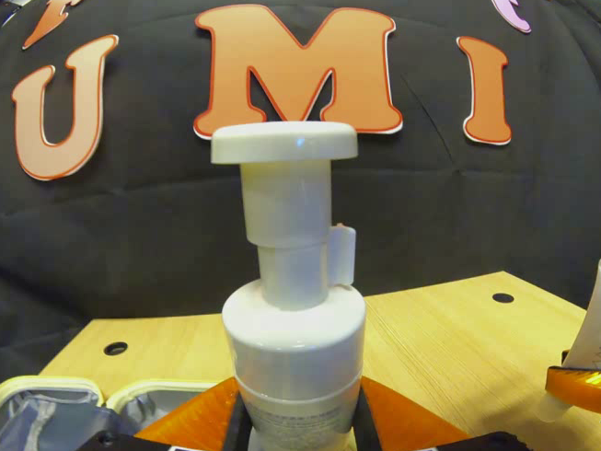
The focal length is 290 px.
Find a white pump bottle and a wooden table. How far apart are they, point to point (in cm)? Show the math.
White pump bottle: at (290, 324), depth ≈ 8.7 cm
Wooden table: at (443, 350), depth ≈ 42.4 cm
Gap across the image ≈ 28.5 cm
Depth gap = 42.4 - 8.7 = 33.7 cm
Distance = sqrt(gap across the image^2 + depth gap^2) = sqrt(28.5^2 + 33.7^2) = 44.1 cm
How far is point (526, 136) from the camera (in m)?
0.516
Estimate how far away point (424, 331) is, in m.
0.482
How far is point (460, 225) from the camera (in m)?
0.594
